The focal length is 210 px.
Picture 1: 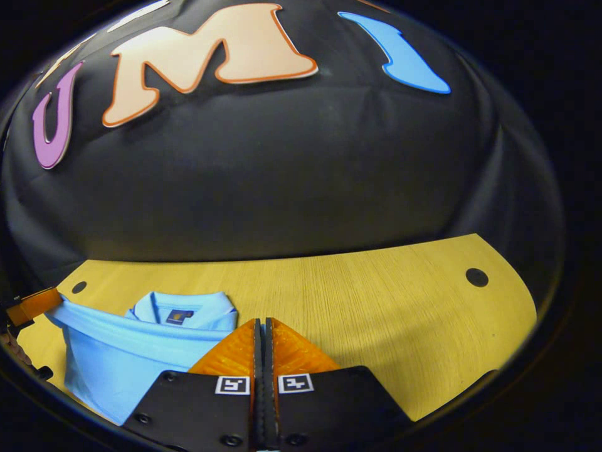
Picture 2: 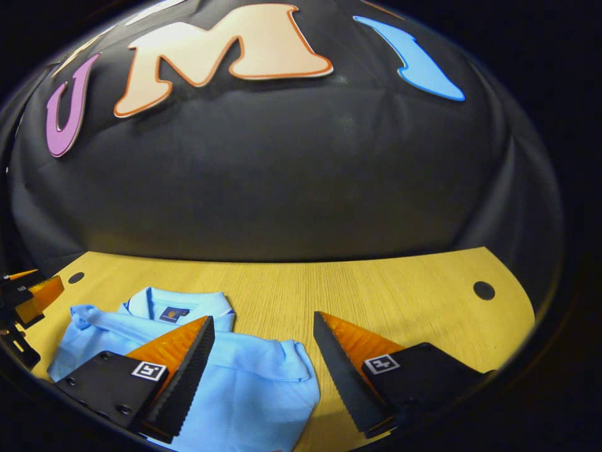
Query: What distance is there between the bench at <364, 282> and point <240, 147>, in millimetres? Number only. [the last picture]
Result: 290
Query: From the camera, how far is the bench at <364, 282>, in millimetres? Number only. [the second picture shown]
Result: 293
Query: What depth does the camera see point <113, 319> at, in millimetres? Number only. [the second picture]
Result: 160
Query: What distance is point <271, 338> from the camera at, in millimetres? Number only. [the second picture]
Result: 197
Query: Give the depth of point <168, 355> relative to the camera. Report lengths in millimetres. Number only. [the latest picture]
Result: 66
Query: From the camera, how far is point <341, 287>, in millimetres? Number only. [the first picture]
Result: 291
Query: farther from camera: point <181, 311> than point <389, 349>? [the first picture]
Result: yes
